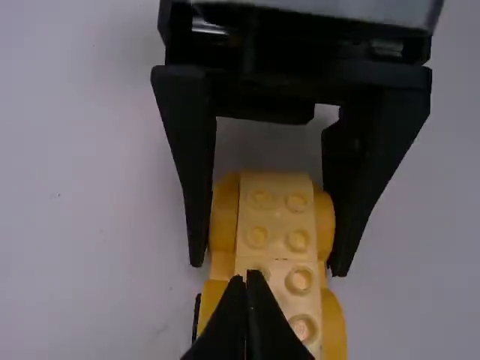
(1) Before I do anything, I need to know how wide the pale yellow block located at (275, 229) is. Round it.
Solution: 0.03 metres
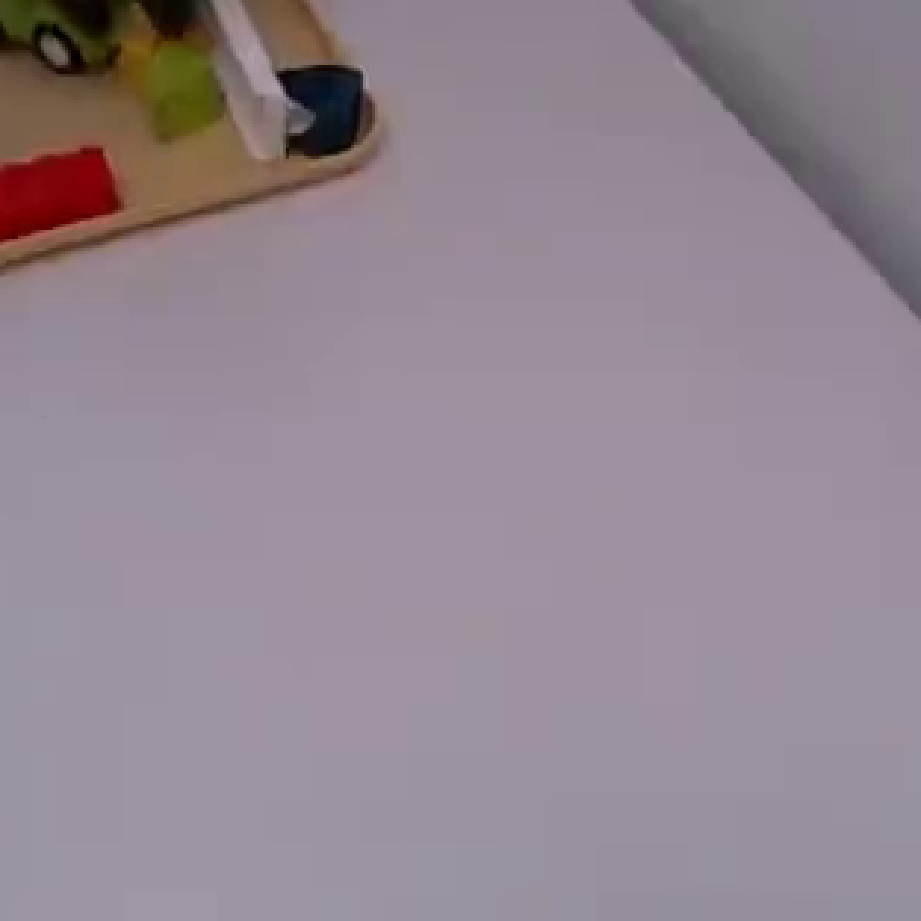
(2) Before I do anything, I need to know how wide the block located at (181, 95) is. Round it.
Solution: 0.04 metres
